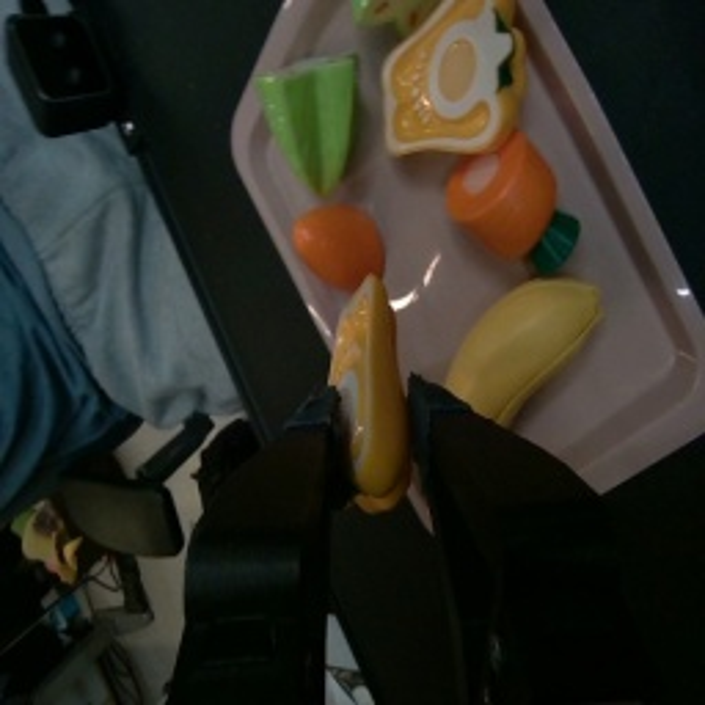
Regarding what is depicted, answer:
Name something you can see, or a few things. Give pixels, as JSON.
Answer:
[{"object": "banana", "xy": [524, 345]}, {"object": "green wedge", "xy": [312, 117]}, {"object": "pink plate", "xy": [621, 276]}, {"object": "tomato", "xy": [505, 194]}]

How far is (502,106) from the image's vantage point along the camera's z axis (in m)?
0.155

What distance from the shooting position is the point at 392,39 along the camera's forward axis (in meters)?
0.196
